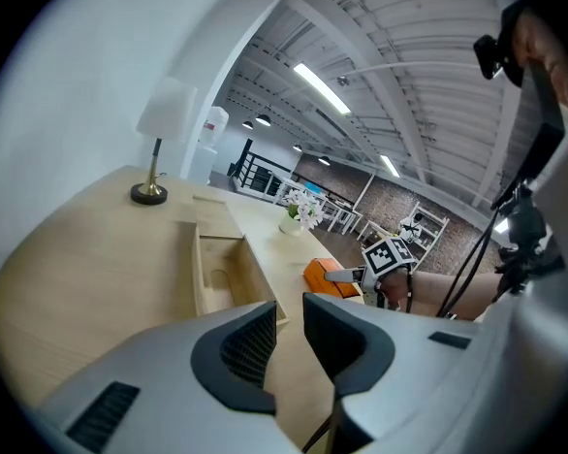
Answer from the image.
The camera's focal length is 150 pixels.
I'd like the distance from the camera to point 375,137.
About 292.3 centimeters.

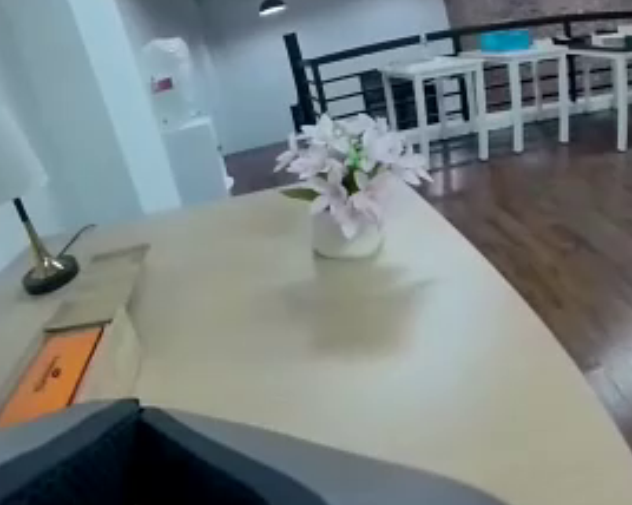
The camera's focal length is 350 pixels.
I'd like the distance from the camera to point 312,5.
About 465.1 centimeters.

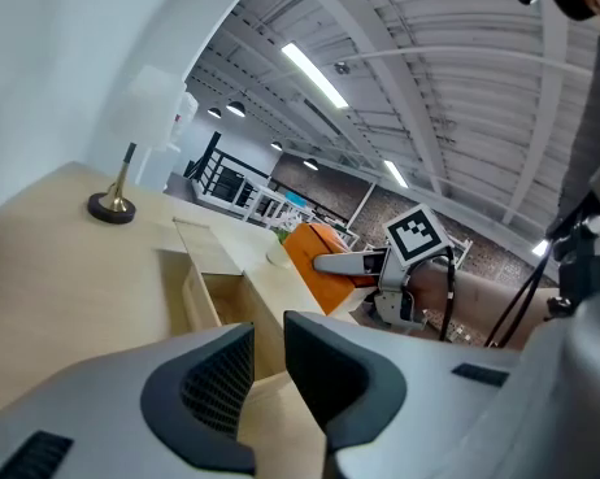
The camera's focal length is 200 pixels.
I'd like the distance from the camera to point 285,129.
About 470.8 centimeters.

